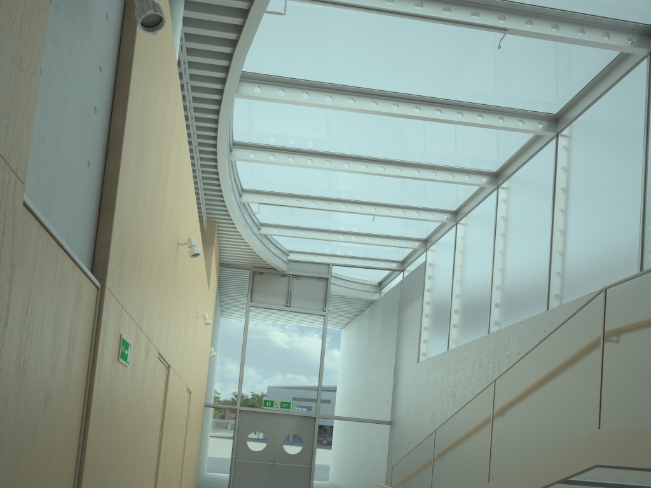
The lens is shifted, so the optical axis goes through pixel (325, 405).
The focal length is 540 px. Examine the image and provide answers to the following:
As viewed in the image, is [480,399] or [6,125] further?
[480,399]

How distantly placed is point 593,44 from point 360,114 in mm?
2984

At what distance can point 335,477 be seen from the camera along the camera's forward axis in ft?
44.6

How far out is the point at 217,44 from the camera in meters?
5.53

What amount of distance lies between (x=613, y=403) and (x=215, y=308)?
1104cm

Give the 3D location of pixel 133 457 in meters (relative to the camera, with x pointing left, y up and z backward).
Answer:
(1.37, -0.37, -3.84)

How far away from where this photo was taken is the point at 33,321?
5.98ft

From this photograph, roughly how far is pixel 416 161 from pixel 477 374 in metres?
3.66

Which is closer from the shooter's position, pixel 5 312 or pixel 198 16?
pixel 5 312

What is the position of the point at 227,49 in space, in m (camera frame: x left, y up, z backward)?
(1.01, 3.68, -5.58)

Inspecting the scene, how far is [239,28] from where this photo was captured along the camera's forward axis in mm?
5350

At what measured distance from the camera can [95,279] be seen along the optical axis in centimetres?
248

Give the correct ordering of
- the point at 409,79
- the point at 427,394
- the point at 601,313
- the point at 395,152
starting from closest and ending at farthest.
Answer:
1. the point at 601,313
2. the point at 409,79
3. the point at 395,152
4. the point at 427,394

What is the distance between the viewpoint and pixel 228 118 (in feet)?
22.2

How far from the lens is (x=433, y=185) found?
9.71 metres

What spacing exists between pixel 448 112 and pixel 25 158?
23.1 ft

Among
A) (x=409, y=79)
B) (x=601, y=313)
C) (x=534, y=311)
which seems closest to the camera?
(x=601, y=313)

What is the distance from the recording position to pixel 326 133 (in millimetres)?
8069

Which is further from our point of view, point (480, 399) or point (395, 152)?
point (395, 152)

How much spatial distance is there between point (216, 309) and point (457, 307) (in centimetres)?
601

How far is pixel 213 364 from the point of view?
13.2m

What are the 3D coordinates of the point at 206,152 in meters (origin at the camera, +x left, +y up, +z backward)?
(1.72, 3.68, -7.83)

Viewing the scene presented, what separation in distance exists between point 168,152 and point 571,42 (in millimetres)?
4593
